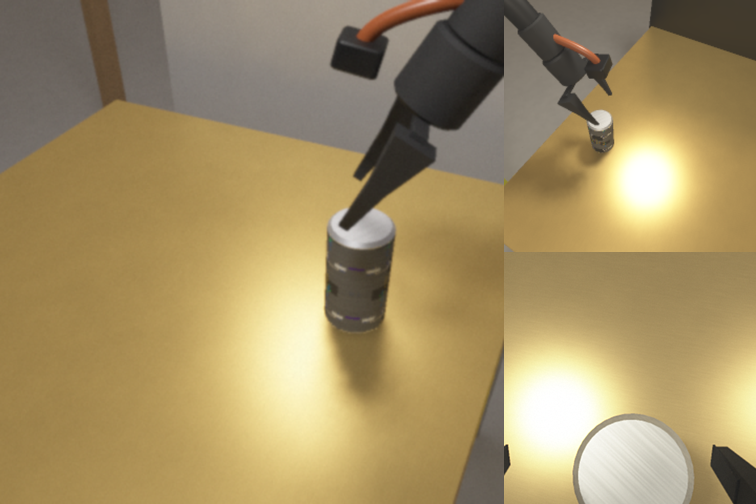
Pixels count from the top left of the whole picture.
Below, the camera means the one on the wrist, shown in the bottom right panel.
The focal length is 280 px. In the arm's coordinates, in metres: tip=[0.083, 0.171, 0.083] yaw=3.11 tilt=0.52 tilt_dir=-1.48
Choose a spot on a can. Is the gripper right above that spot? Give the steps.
Can: pixel (632, 472)
Spot straight below the gripper: (613, 452)
Gap right in the image ≈ 0.010 m
Gap up in the image ≈ -0.010 m
Image right, in the arm's axes = (cos(yaw), sin(yaw)) = (cos(3.11), sin(3.11)) = (-1.000, 0.032)
Image up, in the arm's axes = (-sin(yaw), cos(yaw)) = (-0.032, -1.000)
Move = gap right × image right + gap up × image up = 0.010 × (-1.000, 0.032) + (-0.010) × (-0.032, -1.000) = (-0.010, 0.010) m
Goal = tip + move = (0.083, 0.171) + (-0.010, 0.010) = (0.073, 0.181) m
Length of the move = √((-0.010)² + 0.010²) = 0.014 m
Lined up (within 0.02 m)? 0.014 < 0.02, so yes
